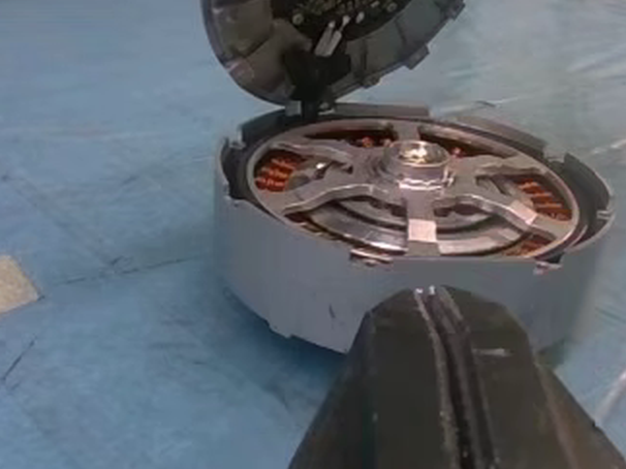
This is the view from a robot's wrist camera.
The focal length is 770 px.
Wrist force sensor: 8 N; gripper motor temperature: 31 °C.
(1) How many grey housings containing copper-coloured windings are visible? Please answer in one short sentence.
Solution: There is one such housing visible.
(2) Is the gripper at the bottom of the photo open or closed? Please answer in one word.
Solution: Closed
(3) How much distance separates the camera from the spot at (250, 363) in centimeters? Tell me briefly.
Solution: Roughly 16.4cm.
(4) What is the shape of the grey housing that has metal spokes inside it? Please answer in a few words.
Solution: A short, round cylinder
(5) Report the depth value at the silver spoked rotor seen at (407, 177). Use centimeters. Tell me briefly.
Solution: It's roughly 17.0cm from the lens.
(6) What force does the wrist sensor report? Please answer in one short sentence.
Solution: The wrist sensor reports a force of 8 N.
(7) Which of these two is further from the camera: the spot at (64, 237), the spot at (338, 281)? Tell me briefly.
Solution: That would be the spot at (64, 237).
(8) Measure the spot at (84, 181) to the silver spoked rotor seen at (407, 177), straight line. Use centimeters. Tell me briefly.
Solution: Roughly 11.4cm in a straight line.
